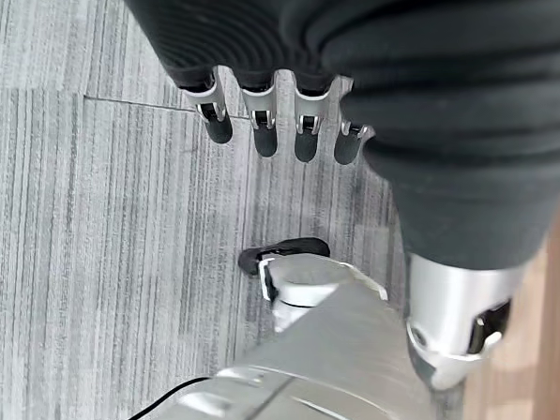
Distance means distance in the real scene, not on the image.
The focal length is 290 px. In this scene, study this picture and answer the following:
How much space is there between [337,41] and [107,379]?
71.5cm

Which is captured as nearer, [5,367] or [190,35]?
[190,35]

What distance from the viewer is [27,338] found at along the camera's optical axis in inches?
21.96

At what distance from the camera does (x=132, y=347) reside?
57.5 cm

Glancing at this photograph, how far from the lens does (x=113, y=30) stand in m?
0.579

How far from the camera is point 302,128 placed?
0.177 m

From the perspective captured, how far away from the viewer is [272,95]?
0.524 feet

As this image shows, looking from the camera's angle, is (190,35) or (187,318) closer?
(190,35)

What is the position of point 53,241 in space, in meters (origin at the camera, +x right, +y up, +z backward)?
(-0.425, -0.060, -0.566)

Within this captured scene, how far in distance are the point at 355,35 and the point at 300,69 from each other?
31mm

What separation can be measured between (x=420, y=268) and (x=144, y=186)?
591 millimetres

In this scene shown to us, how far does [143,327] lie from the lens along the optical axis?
0.577m

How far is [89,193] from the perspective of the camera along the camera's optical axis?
22.56 inches

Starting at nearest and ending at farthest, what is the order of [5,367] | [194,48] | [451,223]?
[451,223] → [194,48] → [5,367]

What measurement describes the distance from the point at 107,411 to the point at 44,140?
0.532 meters

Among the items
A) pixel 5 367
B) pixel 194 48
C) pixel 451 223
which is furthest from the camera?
pixel 5 367

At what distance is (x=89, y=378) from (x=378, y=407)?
0.647 metres

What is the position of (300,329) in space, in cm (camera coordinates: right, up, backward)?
(1.4, -7.8, -18.9)

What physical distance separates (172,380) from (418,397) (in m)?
0.578

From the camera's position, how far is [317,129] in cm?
17.4

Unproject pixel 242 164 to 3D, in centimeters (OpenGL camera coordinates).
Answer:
(-7.4, 9.1, -59.9)

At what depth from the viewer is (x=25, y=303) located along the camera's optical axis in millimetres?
559

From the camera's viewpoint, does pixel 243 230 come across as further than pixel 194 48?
Yes
